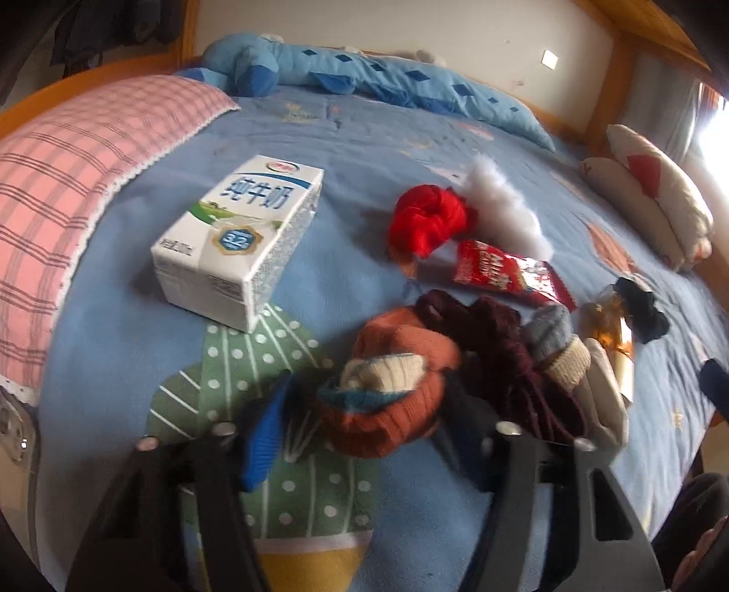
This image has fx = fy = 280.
1. 25 cm: is the point at [404, 264] farther than that from the camera?
no
2. Estimate the distance between the camera and the point at [301, 428]. Report lengths in centimeters.
10.8
3. Give the depth of the point at [440, 134] relative to the camera. Report lengths in centimeters.
56.1
4. Find the depth of the point at [435, 375]. Report lengths in centimeters.
10.0
5. Does the point at [247, 423] or the point at [437, 324] sit farther from the camera?
point at [437, 324]
6. How distant is the point at [440, 134] from the point at [435, 375]? Report lengths in centimeters.
64.8
7. Depth estimate for the point at [542, 125], please. Report lengths in centimeters.
97.3
8. Let me check the distance from the point at [404, 264] to the point at [301, 428]. Report lengths in centimeters.
12.1
